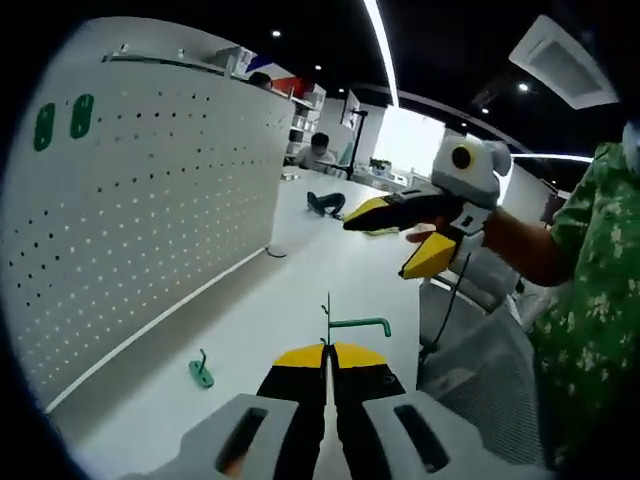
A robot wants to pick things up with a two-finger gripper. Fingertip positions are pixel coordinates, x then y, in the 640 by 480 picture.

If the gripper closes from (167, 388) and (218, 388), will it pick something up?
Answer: No

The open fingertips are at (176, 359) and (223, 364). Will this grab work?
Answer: Yes

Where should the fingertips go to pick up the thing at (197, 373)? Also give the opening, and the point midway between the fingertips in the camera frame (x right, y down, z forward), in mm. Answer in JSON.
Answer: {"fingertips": [[181, 368], [216, 371]], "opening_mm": 53, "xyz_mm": [-171, 169, 211]}

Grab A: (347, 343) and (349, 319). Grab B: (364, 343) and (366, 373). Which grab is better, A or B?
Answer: A

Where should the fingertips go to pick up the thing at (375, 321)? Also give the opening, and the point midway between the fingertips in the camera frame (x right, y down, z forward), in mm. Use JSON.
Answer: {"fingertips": [[350, 321], [367, 350]], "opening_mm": 44, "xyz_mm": [37, 100, 218]}

